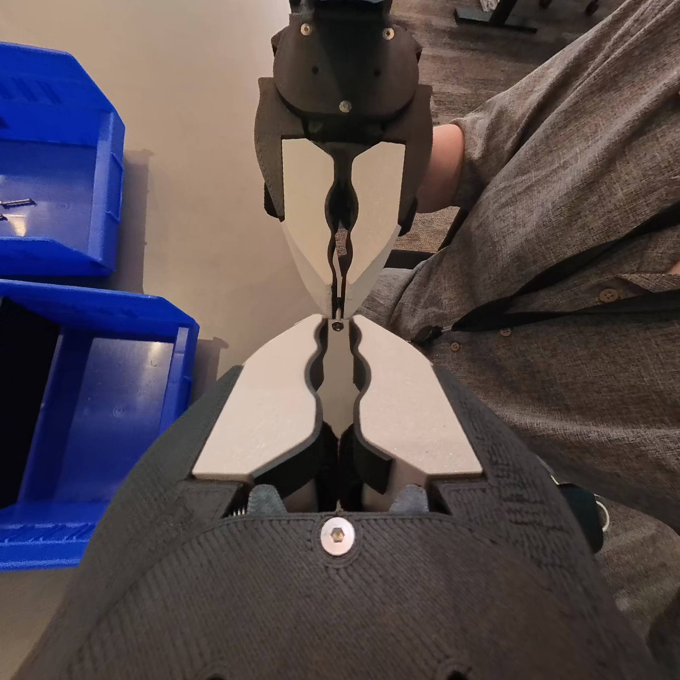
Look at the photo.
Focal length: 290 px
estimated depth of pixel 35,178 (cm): 35.5
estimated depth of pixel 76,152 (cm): 37.1
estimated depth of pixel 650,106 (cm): 19.9
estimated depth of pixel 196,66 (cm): 43.5
